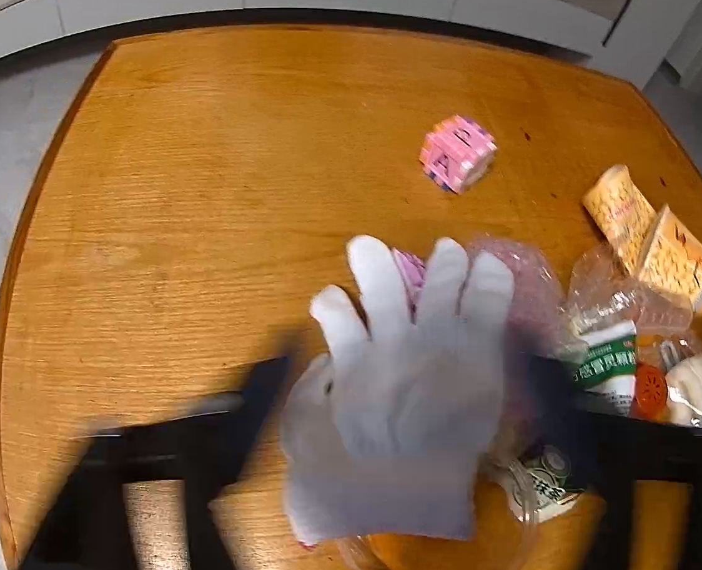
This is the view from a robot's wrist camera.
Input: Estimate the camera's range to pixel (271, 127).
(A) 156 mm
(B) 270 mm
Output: (B) 270 mm
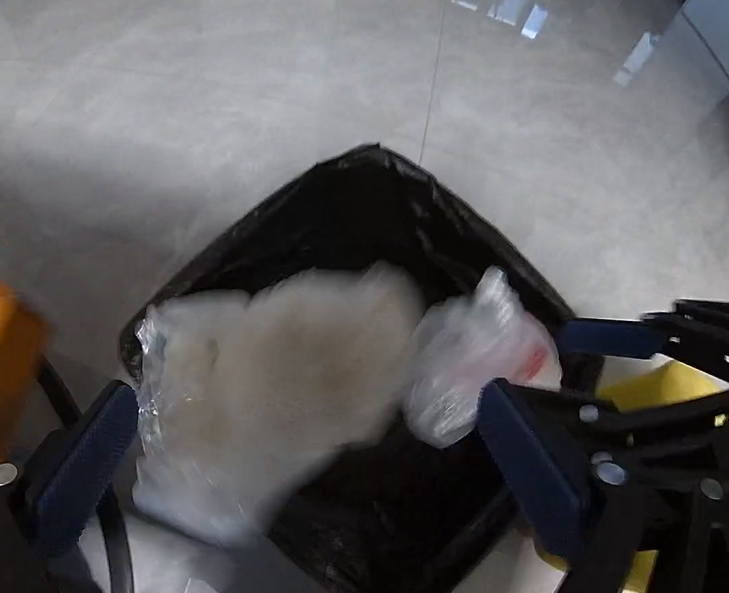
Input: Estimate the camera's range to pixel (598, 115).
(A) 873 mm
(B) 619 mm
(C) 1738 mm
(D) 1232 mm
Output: (A) 873 mm
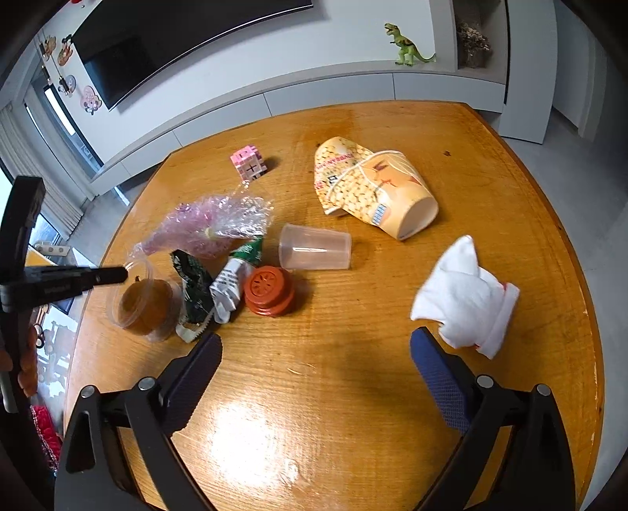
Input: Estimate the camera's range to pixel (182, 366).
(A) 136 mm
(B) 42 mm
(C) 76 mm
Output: (C) 76 mm
